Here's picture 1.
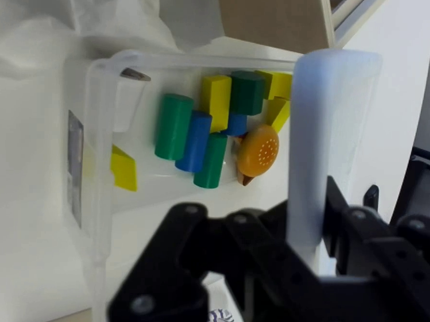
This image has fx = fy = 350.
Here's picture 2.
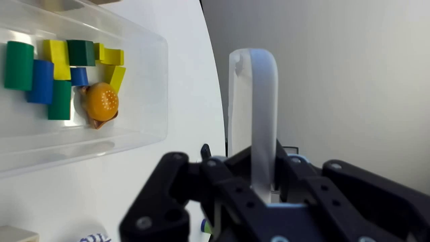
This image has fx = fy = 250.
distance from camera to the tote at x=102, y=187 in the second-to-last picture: 0.276m
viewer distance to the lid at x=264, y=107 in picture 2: 0.134m
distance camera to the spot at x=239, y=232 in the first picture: 0.114m
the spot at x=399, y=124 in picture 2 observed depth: 2.365m
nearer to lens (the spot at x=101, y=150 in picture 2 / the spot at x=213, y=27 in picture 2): the spot at x=101, y=150 in picture 2
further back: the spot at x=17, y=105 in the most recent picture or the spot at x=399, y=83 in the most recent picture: the spot at x=399, y=83 in the most recent picture
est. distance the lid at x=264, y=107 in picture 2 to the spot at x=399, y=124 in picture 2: 2.815m
